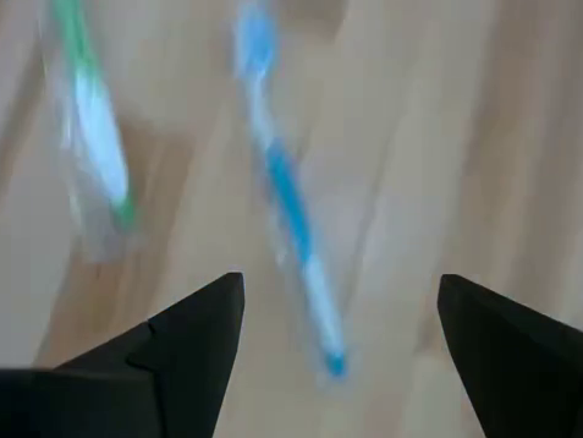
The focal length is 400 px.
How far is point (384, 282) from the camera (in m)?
0.210
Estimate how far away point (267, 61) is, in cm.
20.0
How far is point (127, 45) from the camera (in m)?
0.185
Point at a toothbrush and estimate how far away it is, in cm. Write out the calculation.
Pixel: (97, 121)
Endpoints: (77, 118), (112, 109)
Apparent span = √((112 − 77)² + (118 − 109)²) = 36 px
Real span ≈ 1.5 cm
Distance from the camera = focal length × real span / apparent span = 400 × 1.5 / 36 = 16.7 cm
